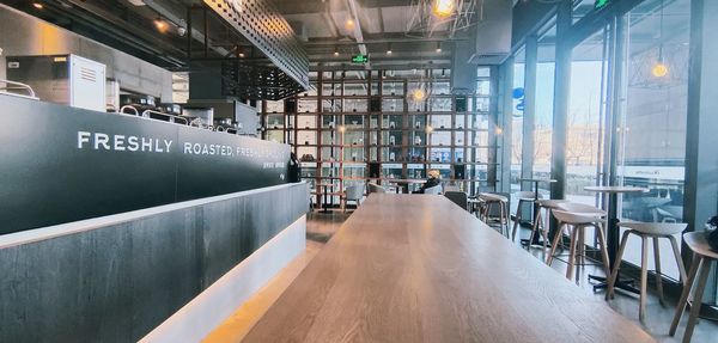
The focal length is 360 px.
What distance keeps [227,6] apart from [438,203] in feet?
9.57

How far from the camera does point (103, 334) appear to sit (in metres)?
1.72

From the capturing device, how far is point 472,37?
6.40 metres

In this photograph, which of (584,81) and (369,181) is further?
(369,181)

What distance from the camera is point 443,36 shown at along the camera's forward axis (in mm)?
7219

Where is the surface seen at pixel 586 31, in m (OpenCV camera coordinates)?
(3.19, -1.96, 5.10)

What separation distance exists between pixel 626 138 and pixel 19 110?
18.2 feet

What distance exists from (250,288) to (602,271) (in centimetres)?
420

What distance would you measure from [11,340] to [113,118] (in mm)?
1175

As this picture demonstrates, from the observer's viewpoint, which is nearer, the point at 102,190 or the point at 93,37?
the point at 102,190

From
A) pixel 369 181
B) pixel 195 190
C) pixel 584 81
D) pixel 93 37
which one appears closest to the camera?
pixel 195 190

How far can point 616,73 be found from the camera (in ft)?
14.8

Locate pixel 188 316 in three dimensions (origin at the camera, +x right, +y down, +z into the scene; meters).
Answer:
(-1.23, 1.05, 2.63)

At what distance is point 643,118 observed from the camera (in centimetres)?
429

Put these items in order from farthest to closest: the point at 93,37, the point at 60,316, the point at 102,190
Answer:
the point at 93,37 > the point at 102,190 > the point at 60,316

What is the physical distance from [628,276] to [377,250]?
4300 millimetres

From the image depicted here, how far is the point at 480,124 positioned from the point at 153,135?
852 cm

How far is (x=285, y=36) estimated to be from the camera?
19.0 ft

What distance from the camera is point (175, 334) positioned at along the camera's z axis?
8.07 ft

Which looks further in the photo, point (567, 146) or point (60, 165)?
point (567, 146)

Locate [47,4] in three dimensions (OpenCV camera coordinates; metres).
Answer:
(-4.74, -2.55, 5.53)

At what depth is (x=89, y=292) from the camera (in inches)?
64.6

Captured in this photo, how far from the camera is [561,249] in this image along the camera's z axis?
555cm
